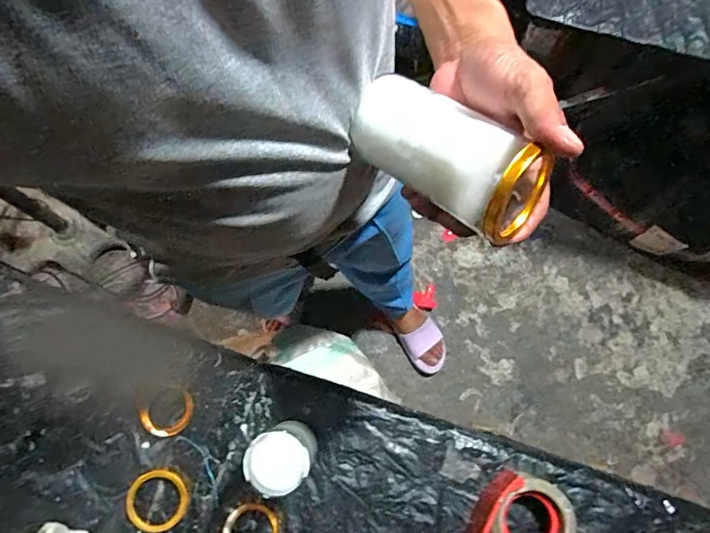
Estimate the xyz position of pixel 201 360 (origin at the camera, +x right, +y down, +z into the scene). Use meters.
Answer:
(-0.211, 0.129, 0.654)

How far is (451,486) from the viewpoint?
610 mm

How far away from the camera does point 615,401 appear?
129.0 centimetres

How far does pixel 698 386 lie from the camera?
1312 mm

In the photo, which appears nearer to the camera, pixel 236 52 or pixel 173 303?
pixel 236 52

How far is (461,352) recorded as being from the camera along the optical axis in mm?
1324

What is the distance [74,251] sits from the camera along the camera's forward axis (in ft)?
4.200

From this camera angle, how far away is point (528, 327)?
1.339m

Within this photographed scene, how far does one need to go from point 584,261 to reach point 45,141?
4.565 ft

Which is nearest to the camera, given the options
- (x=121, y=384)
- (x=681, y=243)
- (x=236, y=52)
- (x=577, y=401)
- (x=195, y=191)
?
(x=236, y=52)

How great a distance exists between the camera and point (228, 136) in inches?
10.78

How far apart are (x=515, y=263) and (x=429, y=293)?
279 millimetres

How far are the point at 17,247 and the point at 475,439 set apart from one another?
1347mm

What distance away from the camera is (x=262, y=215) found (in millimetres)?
348

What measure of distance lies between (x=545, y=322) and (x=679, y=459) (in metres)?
0.477

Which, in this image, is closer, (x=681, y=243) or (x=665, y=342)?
(x=681, y=243)

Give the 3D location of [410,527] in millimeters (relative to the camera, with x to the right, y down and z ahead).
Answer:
(70, 327, 596)

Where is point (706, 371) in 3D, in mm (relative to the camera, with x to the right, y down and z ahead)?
(974, 291, 1320)

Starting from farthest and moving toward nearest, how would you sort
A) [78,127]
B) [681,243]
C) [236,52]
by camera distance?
[681,243], [236,52], [78,127]

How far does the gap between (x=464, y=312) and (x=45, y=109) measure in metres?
1.245

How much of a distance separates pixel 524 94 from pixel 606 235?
4.281 feet

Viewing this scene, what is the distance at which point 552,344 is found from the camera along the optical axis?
1327 mm

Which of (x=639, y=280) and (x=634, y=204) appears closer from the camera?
(x=634, y=204)
